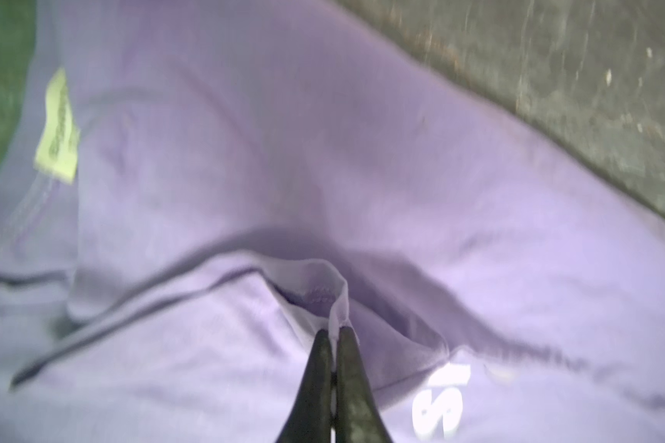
[request] Should someone behind the camera, looking the same way, grab the label seen at <56, 155> with their right or left hand if they want to reach across their body?
[reply] right
[request] If someone wants to set a spoon beside the label seen at <56, 155> on the side opposite the gripper, which side, left or right, in the camera's view should they use?
[reply] left
